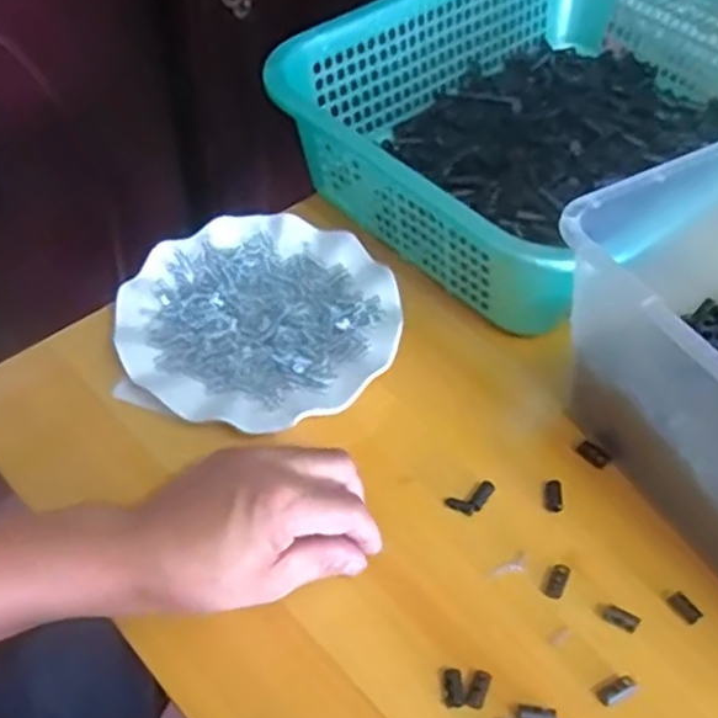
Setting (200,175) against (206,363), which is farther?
(200,175)

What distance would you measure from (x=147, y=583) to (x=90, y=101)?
558 mm

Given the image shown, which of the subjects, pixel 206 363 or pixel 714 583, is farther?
pixel 206 363

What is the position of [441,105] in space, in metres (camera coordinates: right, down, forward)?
(0.069, -0.212, 0.726)

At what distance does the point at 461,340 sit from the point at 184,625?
267 millimetres

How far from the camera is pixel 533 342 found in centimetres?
57.9

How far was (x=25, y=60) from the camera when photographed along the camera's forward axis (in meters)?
0.730

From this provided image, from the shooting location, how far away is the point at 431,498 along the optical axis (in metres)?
0.480

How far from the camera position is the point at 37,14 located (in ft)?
2.331

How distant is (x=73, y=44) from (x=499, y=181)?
1.312 feet

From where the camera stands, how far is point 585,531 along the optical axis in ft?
1.535

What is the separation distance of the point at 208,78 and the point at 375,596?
0.582m

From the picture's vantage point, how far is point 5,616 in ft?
1.187

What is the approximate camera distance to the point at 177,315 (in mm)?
553

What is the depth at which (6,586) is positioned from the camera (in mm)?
360

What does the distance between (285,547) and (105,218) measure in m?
0.579

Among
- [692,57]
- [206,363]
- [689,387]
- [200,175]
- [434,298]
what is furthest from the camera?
[200,175]

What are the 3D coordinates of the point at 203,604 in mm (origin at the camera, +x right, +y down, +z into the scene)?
(-76, 120, 390)

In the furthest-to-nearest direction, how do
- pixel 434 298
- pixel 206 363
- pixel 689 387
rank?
pixel 434 298 > pixel 206 363 > pixel 689 387

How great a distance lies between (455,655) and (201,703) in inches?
5.23

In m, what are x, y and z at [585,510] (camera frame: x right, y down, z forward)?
(0.133, 0.090, 0.478)

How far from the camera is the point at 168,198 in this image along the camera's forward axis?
889mm

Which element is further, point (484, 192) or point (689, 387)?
point (484, 192)
